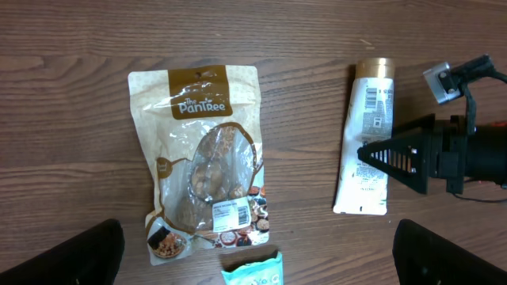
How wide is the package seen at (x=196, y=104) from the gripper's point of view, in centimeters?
13.3
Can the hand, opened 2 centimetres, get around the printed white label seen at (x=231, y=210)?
nope
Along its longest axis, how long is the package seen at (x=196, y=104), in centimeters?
21.7
